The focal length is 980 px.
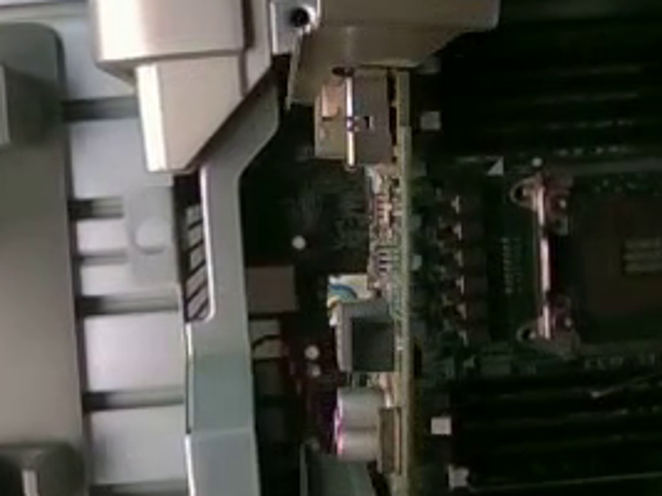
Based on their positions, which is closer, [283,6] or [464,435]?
[283,6]

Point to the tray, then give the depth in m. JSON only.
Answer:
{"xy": [8, 283], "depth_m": 0.393}

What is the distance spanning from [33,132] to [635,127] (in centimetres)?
23.4

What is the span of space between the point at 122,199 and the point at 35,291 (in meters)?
0.05

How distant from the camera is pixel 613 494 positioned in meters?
0.39

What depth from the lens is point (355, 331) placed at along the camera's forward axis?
0.496 feet

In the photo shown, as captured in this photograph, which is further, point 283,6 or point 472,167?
point 472,167

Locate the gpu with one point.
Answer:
(402,333)

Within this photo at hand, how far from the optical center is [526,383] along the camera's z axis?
38.5 cm

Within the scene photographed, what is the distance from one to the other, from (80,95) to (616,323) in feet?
0.76

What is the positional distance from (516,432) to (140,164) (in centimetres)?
18.5

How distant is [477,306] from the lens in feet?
1.24

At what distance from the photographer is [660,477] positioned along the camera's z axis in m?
0.39

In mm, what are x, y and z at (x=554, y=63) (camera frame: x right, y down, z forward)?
(85, -70, 375)

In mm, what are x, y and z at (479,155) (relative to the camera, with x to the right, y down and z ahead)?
(57, -36, 378)

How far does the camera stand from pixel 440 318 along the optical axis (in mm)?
383

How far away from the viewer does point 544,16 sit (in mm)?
373

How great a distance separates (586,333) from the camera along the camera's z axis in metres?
0.38
